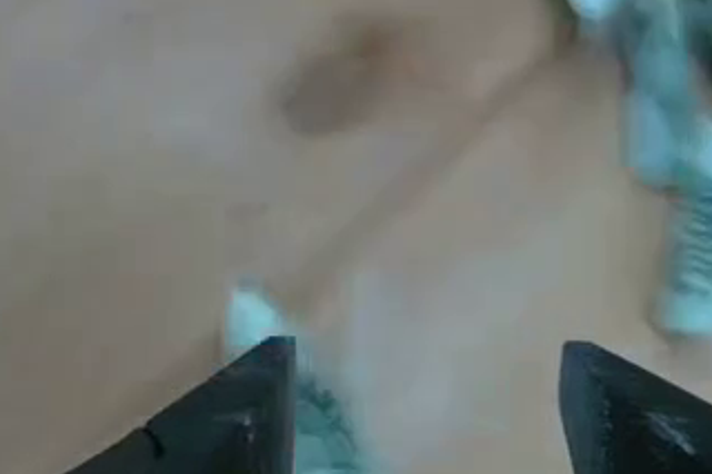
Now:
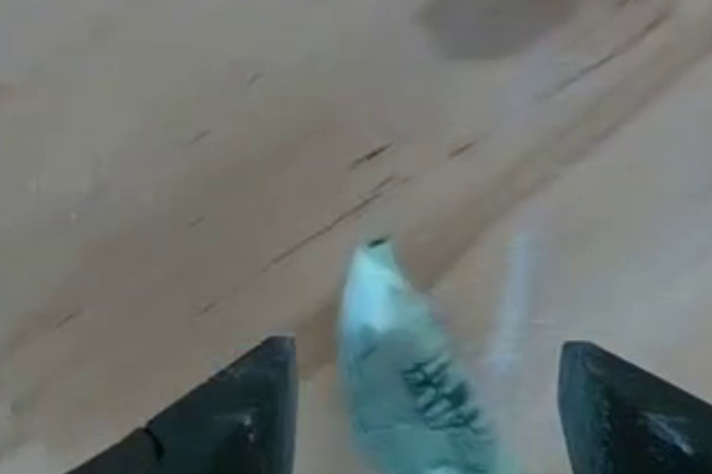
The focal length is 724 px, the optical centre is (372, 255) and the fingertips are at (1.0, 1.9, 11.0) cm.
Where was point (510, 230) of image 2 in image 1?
[353, 267]
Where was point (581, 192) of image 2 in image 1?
[403, 234]
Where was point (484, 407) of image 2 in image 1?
[346, 415]
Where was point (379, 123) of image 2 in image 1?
[244, 187]
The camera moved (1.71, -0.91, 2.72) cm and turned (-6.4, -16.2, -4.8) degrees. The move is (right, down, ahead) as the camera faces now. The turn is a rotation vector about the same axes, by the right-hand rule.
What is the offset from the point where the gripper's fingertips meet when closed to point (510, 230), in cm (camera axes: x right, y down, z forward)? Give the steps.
Match in image 1: (353, 267)
Lens distortion: small
Without the rotation = (353, 267) rotated by (6.4, 16.2, 4.8) degrees = (565, 192)
Parallax in x = 565 - 510 = 55 px
Pixels from centre = 565 - 372 = 193 px
Depth = (focal length * move right - pixels from centre * move ahead) / parallax = (724 * 1.71 - 193 * 2.72) / 55 = (1238.04 - 524.96) / 55 = 713.08 / 55 = 13.0 cm
Right of the camera = (x - centre x) * depth / focal length = (510 - 372) * 13.0 / 724 = 2.5 cm
Down from the camera = (y - centre y) * depth / focal length = (230 - 255) * 13.0 / 724 = -0.4 cm
From the fingertips = (right, down, depth) - fingertips = (2.5, -0.4, 13.0) - (1.0, 1.9, 11.0) = (1.5, -2.3, 2.0) cm
Between the fingers? no
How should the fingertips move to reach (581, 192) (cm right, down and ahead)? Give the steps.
Match in image 1: (403, 234)
Lens distortion: small
Without the rotation = (403, 234) rotated by (6.4, 16.2, 4.8) degrees = (623, 160)
Parallax in x = 623 - 581 = 42 px
Pixels from centre = 623 - 372 = 251 px
Depth = (focal length * move right - pixels from centre * move ahead) / parallax = (724 * 1.71 - 251 * 2.72) / 42 = (1238.04 - 682.72) / 42 = 555.32 / 42 = 13.2 cm
Right of the camera = (x - centre x) * depth / focal length = (581 - 372) * 13.2 / 724 = 3.8 cm
Down from the camera = (y - centre y) * depth / focal length = (192 - 255) * 13.2 / 724 = -1.1 cm
From the fingertips = (right, down, depth) - fingertips = (3.8, -1.1, 13.2) - (1.0, 1.9, 11.0) = (2.8, -3.0, 2.2) cm
Between the fingers? no
